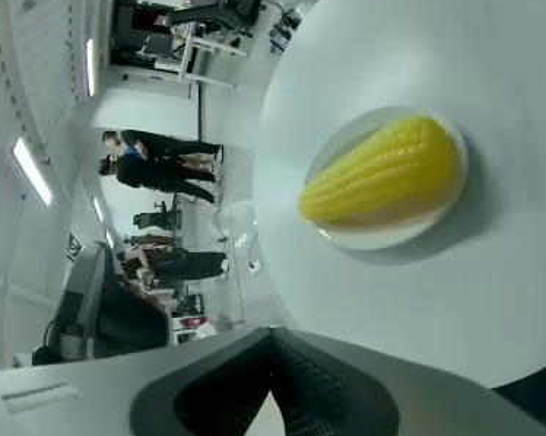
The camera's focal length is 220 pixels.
Query: So how far away from us is pixel <352, 78> in this picture, in inches? Use a full sentence.
Result: Judging by eye, pixel <352, 78> is 8.2 inches from the camera.
Query: Depth check: which is nearer the camera, pixel <234, 223> or the plate seen at <387, 241>? Use a full sentence.
Result: Between pixel <234, 223> and the plate seen at <387, 241>, the one more in the foreground is the plate seen at <387, 241>.
Query: Who's closer to the camera, pixel <295, 61> or pixel <232, 239>? Use a full sentence.
Result: Looking at pixel <295, 61> and pixel <232, 239>, what sits nearer the lens is pixel <295, 61>.
Query: Could you figure out which of pixel <240, 283> and pixel <427, 78> is farther away? Use a full sentence.
Result: As for pixel <240, 283> and pixel <427, 78>, the farther away is pixel <240, 283>.
